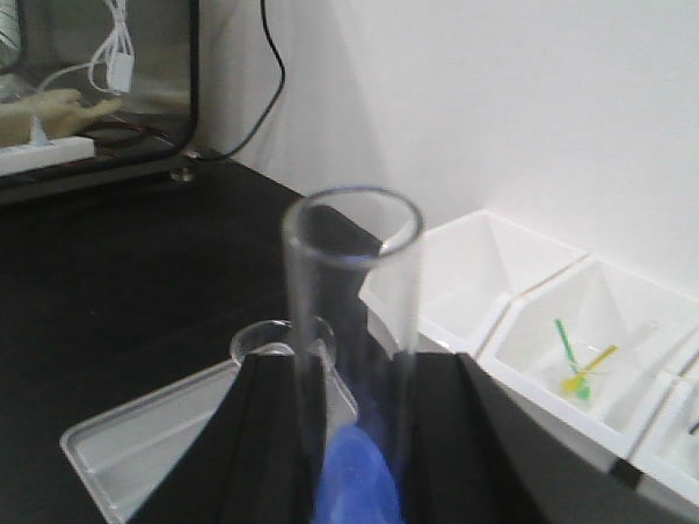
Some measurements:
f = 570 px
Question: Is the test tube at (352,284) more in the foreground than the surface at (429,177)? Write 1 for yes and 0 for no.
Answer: 1

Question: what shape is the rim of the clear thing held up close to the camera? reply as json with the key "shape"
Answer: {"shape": "round"}

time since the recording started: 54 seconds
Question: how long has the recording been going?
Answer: it's been going for 54 seconds.

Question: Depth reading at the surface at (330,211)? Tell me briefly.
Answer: About 0.109 meters from the camera.

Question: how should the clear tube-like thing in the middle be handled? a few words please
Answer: gently, keeping it upright

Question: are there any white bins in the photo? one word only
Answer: yes

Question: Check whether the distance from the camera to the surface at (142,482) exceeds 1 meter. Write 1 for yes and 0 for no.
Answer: 0

